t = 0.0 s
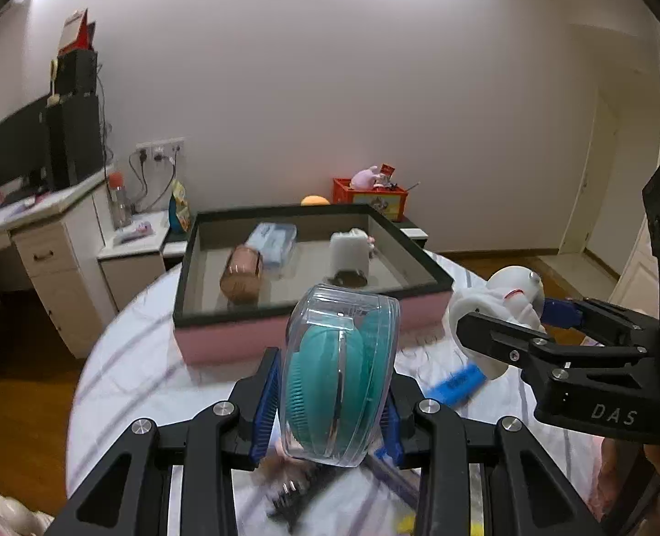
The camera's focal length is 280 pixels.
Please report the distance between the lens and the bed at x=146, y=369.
Close to 21.1 cm.
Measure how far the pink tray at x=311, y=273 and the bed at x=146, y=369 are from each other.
I get 23.4 cm.
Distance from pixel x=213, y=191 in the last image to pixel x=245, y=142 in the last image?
It comes to 28.1 cm.
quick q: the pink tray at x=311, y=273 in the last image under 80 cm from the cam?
Yes
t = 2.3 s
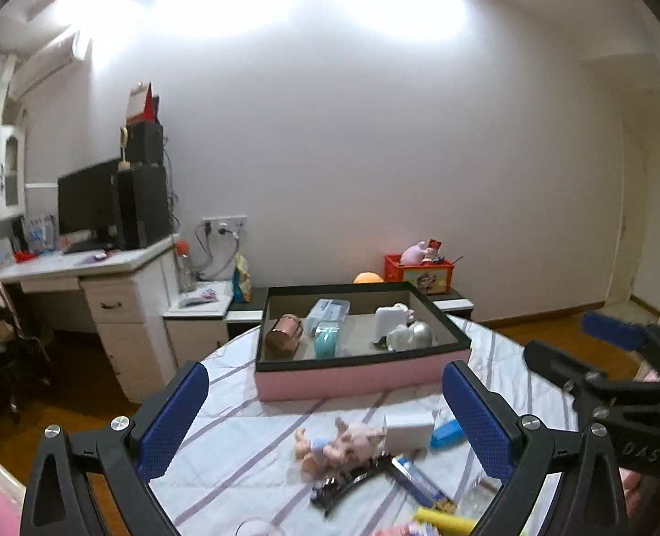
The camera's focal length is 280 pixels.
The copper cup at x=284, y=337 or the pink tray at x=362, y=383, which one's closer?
The pink tray is nearer.
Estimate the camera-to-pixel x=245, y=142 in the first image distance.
The depth is 117.4 cm.
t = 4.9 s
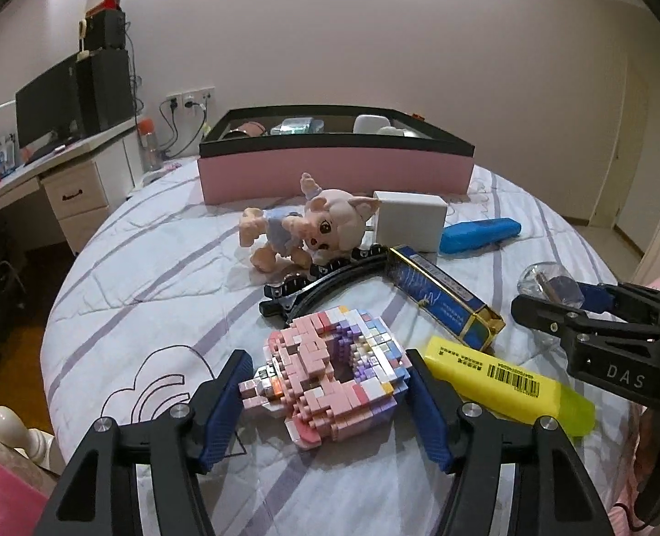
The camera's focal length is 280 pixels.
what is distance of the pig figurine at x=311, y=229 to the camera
The pig figurine at x=311, y=229 sits about 15.2 cm away.
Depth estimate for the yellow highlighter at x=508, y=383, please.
It's roughly 9.9 cm from the lens.
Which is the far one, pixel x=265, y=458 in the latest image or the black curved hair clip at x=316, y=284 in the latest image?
The black curved hair clip at x=316, y=284 in the latest image is further away.
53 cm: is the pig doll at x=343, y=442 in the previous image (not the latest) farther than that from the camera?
No
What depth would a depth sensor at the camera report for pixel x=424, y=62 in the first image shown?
116.4 cm, roughly.
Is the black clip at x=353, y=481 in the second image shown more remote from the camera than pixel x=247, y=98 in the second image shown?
No
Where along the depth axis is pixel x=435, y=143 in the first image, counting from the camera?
144.6 cm or so.
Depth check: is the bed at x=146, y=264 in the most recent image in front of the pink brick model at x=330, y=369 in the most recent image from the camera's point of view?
No
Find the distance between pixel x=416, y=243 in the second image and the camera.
Close to 153.7 cm.
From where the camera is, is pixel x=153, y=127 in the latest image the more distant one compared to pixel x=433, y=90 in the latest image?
No
